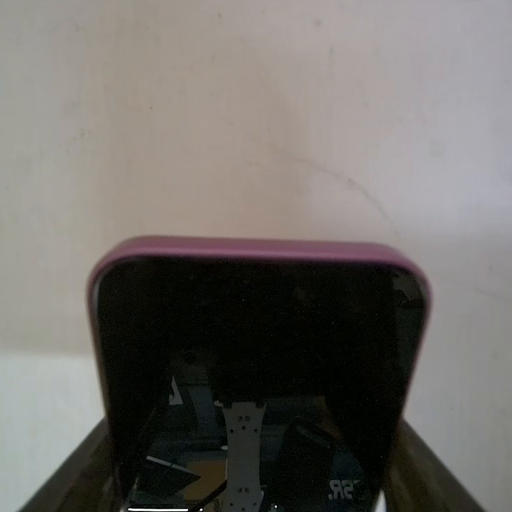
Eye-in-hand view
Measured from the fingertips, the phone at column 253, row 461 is 1.2 centimetres away.
